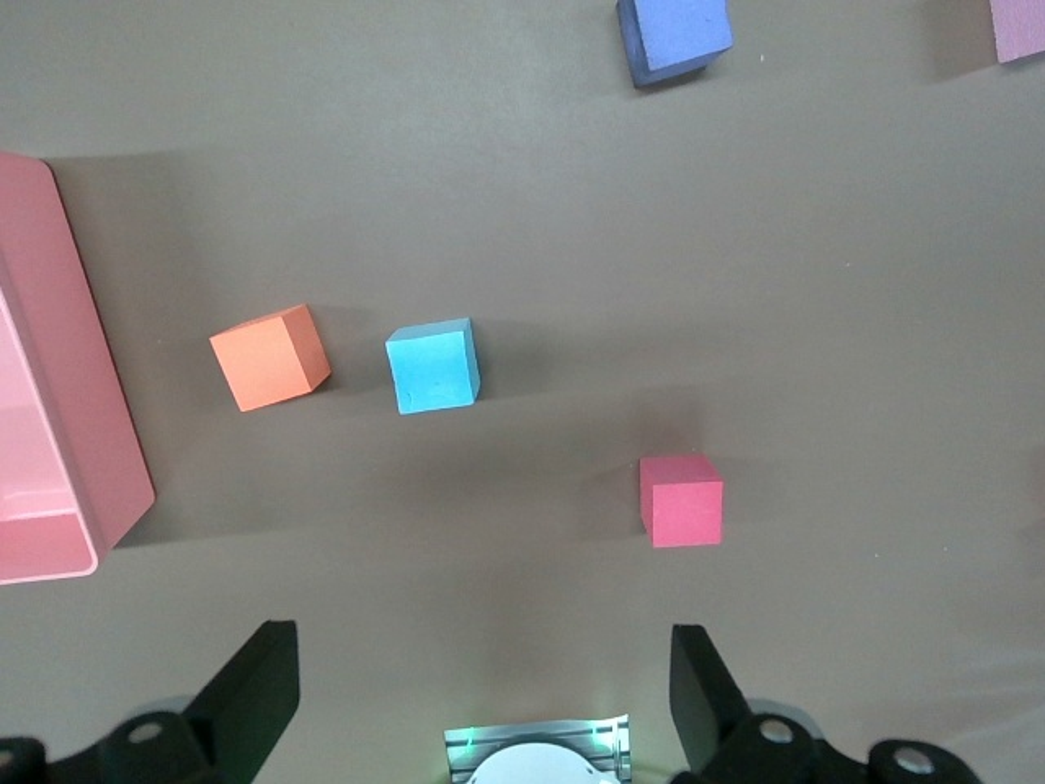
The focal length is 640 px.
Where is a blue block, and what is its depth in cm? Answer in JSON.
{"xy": [433, 363], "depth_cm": 48.5}
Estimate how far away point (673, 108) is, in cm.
49.1
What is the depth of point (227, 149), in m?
0.49
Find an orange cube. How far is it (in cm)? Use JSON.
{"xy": [273, 358], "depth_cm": 48.1}
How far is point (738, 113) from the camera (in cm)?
49.2
